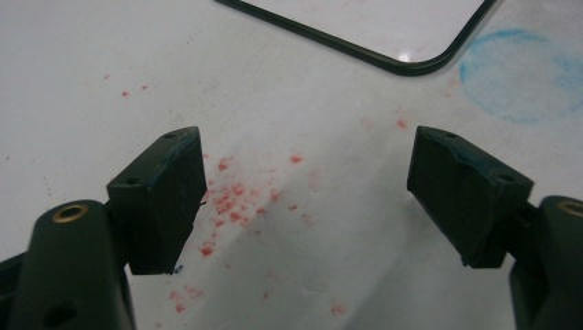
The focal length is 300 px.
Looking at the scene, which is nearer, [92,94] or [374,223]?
[374,223]

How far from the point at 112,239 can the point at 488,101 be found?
137mm

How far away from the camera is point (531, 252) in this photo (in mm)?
66

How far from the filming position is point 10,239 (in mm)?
138

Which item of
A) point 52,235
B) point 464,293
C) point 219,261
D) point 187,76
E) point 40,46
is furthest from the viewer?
point 40,46

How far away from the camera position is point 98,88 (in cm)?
17.4

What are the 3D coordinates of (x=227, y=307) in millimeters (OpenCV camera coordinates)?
(-23, 50, 105)

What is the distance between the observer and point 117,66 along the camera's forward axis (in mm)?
180

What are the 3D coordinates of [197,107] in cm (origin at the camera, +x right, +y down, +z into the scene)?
(-4.8, -2.9, 15.0)

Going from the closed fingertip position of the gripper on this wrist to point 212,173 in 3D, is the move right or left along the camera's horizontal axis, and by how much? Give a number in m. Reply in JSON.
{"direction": "left", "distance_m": 0.040}

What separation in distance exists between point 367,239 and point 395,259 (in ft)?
0.036

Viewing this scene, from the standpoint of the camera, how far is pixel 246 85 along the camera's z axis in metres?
0.150

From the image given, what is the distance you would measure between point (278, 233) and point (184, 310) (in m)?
0.043

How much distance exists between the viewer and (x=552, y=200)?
2.74 inches

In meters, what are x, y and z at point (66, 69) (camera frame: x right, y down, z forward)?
(-0.145, -0.062, 0.190)

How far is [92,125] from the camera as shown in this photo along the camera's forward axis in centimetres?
16.1

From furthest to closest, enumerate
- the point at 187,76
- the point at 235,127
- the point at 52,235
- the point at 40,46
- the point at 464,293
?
the point at 40,46 → the point at 187,76 → the point at 235,127 → the point at 464,293 → the point at 52,235

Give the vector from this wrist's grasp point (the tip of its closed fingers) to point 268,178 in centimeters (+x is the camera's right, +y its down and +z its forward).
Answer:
(-1.4, 1.0, 1.7)

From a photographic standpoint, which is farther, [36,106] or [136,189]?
[36,106]

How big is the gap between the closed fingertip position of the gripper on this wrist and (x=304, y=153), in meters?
0.018

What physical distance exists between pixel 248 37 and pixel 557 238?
0.516 ft

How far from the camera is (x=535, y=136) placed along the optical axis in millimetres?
109

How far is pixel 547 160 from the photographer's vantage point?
104mm

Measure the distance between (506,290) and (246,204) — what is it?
0.303ft

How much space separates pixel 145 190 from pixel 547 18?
0.173 meters

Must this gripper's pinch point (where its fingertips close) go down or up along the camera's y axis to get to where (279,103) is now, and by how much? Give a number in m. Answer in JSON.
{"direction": "up", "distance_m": 0.024}

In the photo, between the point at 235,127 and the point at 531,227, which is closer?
the point at 531,227
